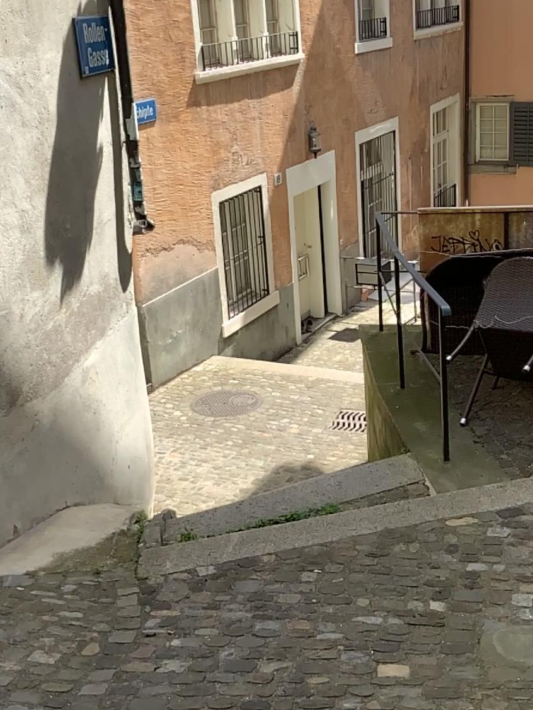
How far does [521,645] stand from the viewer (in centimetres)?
337

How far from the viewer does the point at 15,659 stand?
3.50 m

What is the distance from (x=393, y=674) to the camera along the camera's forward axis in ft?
10.6

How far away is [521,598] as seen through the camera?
12.4 feet

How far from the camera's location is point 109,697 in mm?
3220

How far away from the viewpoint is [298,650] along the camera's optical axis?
11.4ft

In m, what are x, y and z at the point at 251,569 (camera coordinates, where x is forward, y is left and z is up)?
(4.25, 0.06, -0.90)

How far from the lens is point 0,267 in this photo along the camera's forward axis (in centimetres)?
445

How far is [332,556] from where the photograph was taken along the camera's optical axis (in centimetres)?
430

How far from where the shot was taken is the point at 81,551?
4.52 m
